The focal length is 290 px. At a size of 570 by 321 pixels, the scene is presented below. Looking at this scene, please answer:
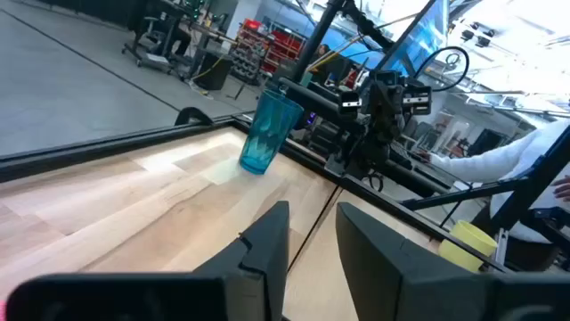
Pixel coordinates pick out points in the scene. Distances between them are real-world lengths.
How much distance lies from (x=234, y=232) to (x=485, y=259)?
507 mm

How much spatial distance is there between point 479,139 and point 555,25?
5.668 feet

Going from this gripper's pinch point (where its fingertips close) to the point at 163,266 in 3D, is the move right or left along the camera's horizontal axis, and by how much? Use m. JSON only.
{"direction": "left", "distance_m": 0.122}

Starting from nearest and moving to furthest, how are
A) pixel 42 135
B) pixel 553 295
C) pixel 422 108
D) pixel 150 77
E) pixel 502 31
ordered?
pixel 553 295, pixel 422 108, pixel 42 135, pixel 150 77, pixel 502 31

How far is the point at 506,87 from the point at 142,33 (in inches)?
211.68

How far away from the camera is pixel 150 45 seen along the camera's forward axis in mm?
3875

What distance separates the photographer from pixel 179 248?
283 millimetres

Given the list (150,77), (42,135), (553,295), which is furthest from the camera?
(150,77)

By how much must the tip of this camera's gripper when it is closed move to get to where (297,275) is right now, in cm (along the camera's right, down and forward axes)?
(0.1, 10.5, 20.9)

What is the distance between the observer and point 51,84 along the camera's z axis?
225.4 centimetres

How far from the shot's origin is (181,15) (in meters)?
3.727

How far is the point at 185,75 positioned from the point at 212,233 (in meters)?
4.110

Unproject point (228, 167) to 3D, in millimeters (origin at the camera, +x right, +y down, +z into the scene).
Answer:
(-96, 7, 471)

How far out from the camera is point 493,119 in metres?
4.557

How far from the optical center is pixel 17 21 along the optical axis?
3.086m

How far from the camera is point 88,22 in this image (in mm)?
4315

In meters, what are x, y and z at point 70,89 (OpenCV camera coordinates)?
(-1.752, -0.594, 2.306)

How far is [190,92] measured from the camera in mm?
3609

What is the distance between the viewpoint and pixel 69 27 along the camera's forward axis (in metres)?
3.690

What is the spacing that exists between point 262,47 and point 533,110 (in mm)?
4376

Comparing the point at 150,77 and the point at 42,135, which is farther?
the point at 150,77

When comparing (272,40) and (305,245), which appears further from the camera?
(272,40)

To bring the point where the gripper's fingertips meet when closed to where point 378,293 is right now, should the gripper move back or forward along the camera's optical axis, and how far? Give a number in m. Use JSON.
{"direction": "back", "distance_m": 0.039}

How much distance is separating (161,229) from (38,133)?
194.1cm

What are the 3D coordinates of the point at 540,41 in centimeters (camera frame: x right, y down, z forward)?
(357.1, -171.8, 403.7)

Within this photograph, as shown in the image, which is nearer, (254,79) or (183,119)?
(183,119)

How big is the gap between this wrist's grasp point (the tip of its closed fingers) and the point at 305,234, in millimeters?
293
